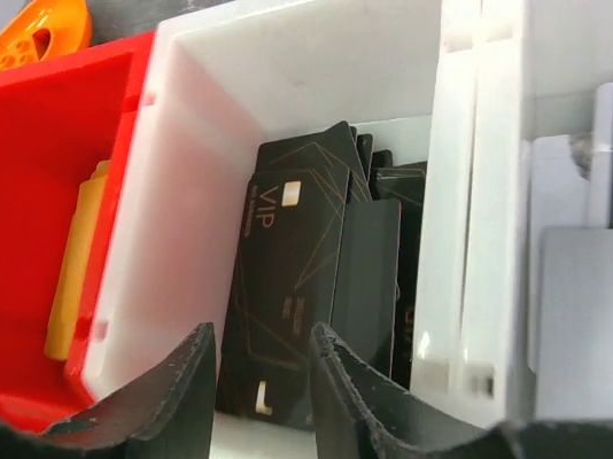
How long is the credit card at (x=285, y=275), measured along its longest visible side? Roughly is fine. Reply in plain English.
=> 0.11 m, roughly.
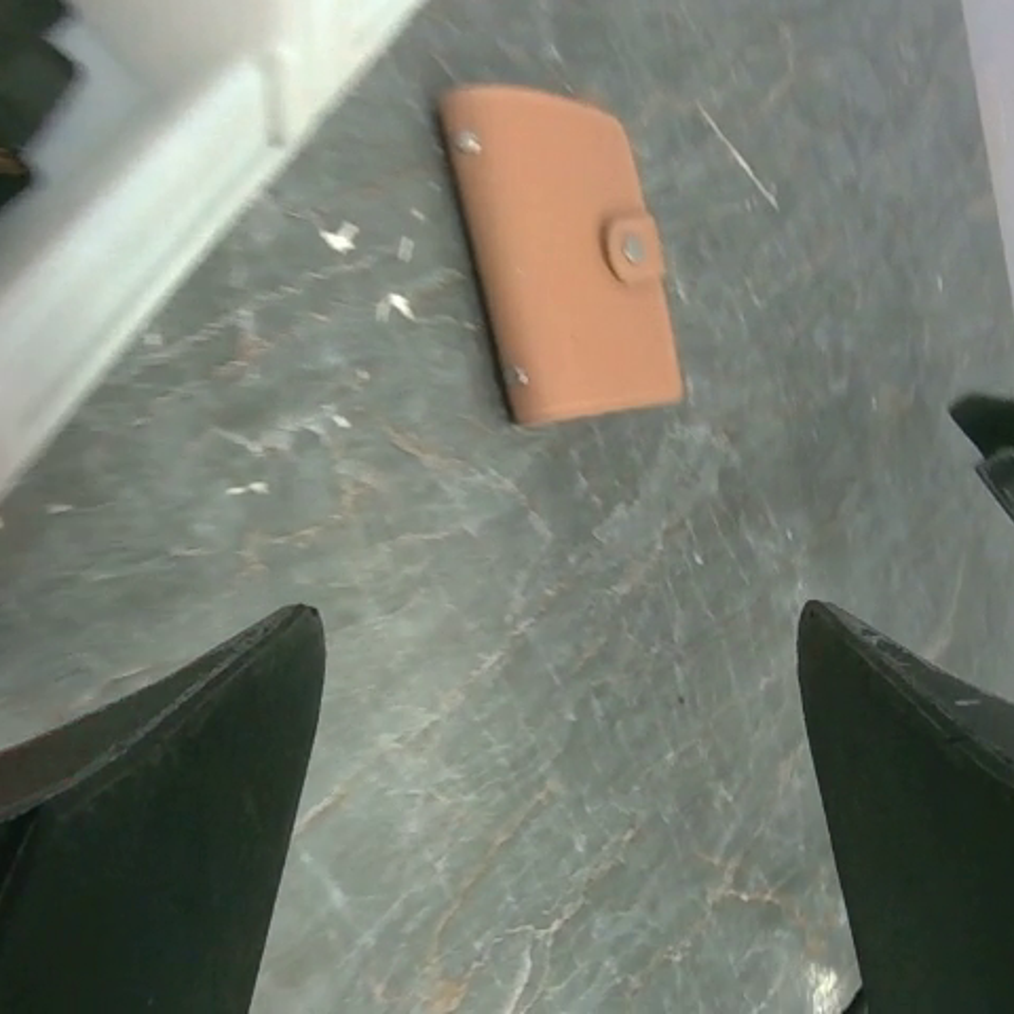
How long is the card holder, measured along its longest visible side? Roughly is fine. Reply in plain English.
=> 0.10 m, roughly.
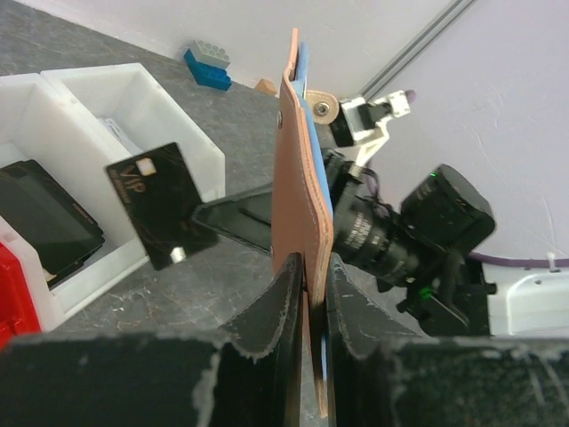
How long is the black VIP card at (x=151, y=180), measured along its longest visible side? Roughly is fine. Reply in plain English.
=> 0.08 m, roughly.
